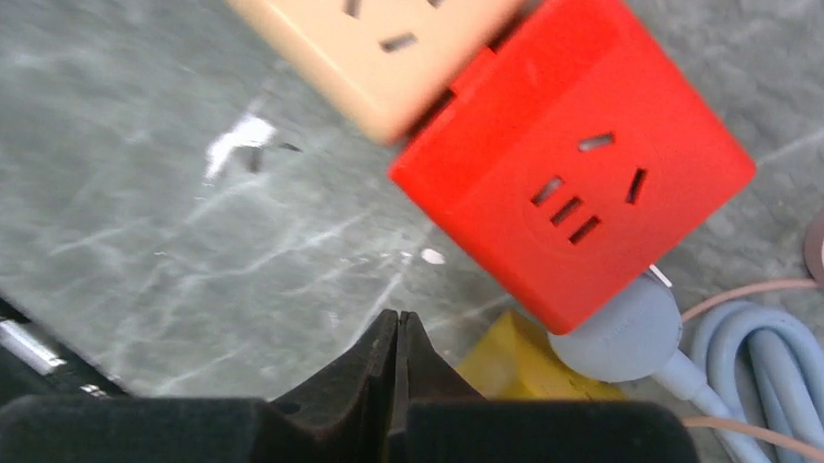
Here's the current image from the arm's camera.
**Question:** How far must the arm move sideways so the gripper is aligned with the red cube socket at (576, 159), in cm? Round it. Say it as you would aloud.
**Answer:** Right: four centimetres

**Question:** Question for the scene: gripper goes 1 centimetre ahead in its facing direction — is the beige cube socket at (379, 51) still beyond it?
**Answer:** Yes

